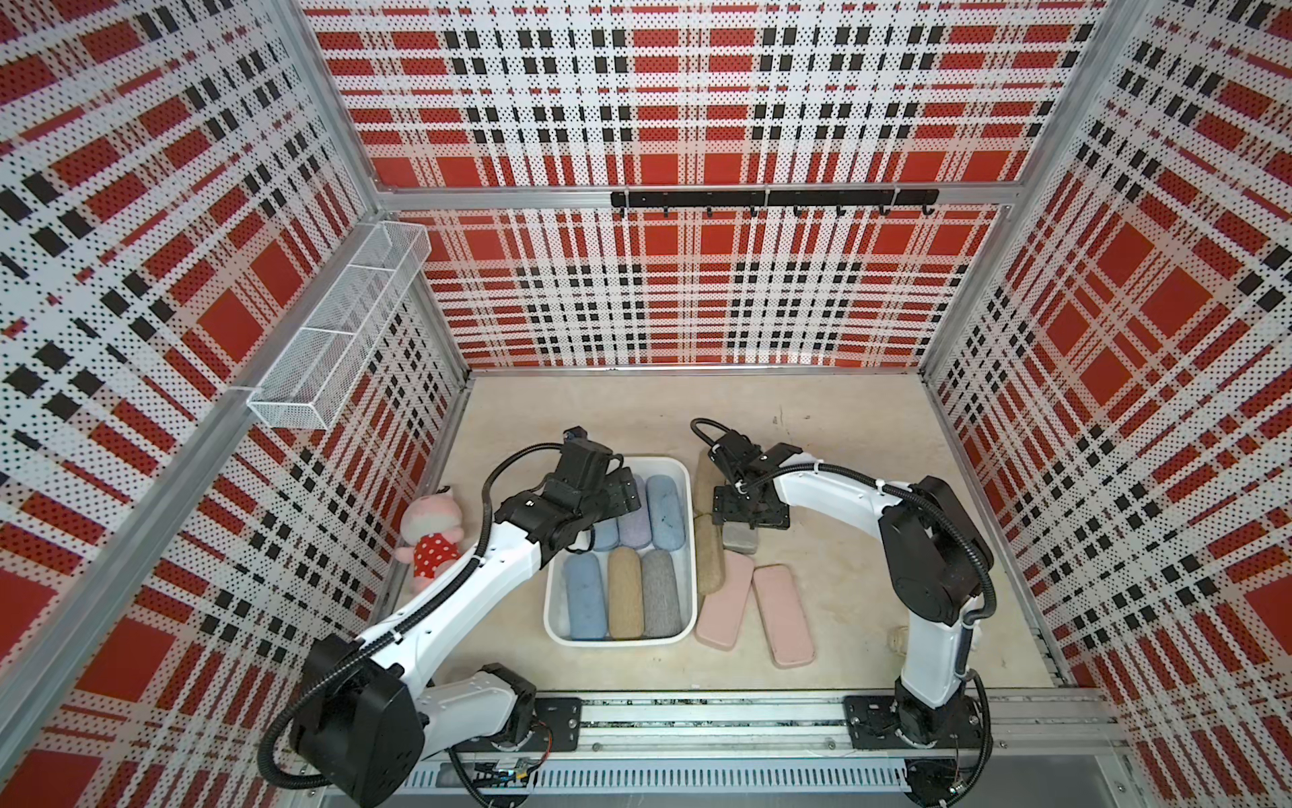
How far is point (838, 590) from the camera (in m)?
0.887
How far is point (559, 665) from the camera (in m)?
0.817
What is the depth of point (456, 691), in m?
0.558
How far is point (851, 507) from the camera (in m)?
0.566
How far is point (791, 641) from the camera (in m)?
0.804
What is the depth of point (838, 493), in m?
0.588
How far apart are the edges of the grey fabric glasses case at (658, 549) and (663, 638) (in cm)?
15.1
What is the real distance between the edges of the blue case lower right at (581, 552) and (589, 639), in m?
0.151
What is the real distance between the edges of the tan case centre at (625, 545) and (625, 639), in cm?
15.7
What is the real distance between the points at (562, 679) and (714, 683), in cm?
24.9
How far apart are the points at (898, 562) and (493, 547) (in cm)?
42.7
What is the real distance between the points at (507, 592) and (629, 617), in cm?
34.1
